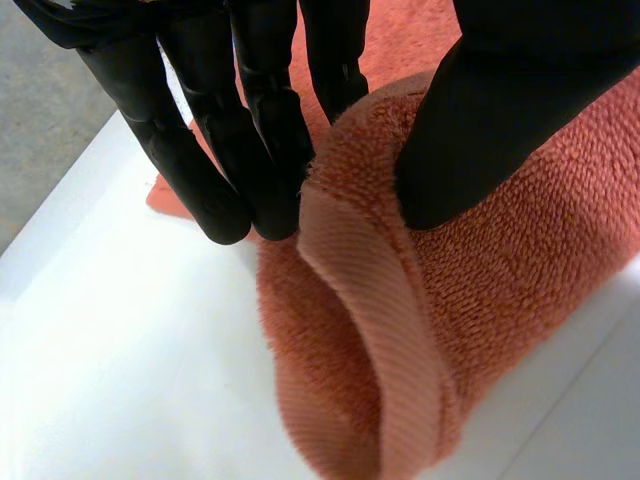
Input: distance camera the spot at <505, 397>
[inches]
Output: 4.5
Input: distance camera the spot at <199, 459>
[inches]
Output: 6.8
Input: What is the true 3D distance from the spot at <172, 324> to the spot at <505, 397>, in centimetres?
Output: 17.2
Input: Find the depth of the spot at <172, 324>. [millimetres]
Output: 218
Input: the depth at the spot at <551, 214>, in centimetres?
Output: 11.1
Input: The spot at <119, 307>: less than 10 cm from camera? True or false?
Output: false
